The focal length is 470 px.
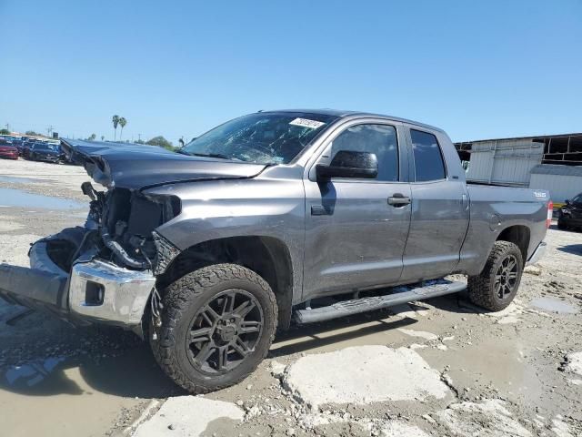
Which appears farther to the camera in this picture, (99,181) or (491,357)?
(491,357)

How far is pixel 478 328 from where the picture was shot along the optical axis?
16.6 ft

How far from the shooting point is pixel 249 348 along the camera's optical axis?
10.8 ft

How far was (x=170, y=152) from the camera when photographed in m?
3.81

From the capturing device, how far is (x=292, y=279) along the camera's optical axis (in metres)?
3.43

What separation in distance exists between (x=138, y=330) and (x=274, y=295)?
94 cm

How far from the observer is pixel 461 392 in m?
3.52

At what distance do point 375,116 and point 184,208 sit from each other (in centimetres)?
210

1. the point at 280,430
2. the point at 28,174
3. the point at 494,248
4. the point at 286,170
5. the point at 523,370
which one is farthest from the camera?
the point at 28,174

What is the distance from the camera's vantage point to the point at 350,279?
3807mm

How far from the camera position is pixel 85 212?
10.5m

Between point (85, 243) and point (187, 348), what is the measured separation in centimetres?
123

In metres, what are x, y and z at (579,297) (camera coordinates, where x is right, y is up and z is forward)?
(4.07, -1.11, 6.68)

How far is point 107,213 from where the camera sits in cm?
325

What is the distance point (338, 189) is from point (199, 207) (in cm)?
118

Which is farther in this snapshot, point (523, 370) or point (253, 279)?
point (523, 370)

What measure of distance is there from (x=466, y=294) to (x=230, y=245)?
12.5 ft

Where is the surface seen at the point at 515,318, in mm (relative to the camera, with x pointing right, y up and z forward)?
(2617, -1162, 5527)

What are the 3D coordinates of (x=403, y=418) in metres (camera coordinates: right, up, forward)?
(0.73, -1.30, 3.09)

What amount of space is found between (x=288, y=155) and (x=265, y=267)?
860 millimetres

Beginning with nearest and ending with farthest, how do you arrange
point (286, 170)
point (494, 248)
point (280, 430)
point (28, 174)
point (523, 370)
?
point (280, 430), point (286, 170), point (523, 370), point (494, 248), point (28, 174)

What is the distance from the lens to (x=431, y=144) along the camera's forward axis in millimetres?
4707
